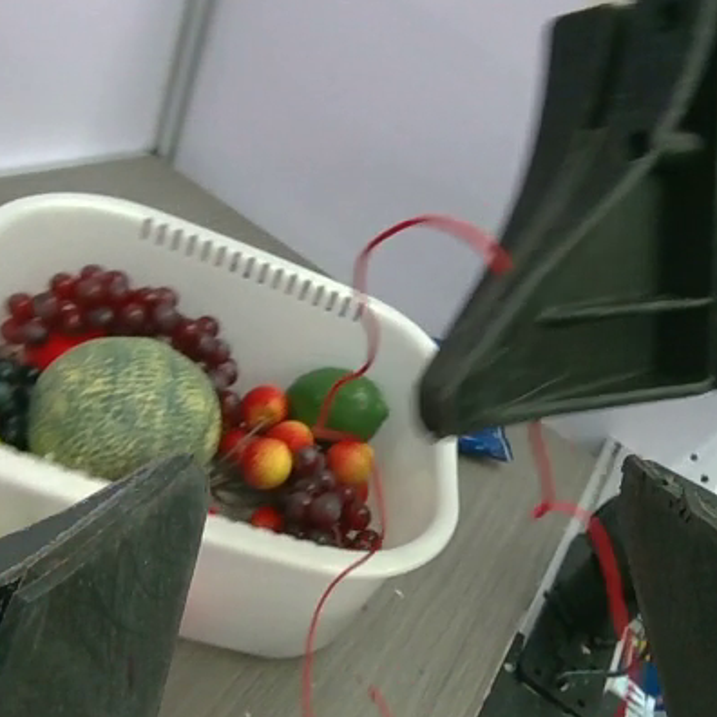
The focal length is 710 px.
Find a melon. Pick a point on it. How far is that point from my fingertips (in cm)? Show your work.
Where the fingertips would meet: at (411, 471), depth ≈ 14.9 cm
Melon: at (122, 402), depth ≈ 42.9 cm
Forward = object depth - fingertip depth = 42.9 - 14.9 = 28.0 cm
Right of the fingertips ≈ -18.1 cm
Down from the fingertips ≈ -0.7 cm
Distance = √(forward² + right² + down²) = √(28.0² + (-18.1)² + (-0.7)²) = 33.3 cm
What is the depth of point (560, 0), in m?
0.716
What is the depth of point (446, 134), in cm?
81.5
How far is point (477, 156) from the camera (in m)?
0.811
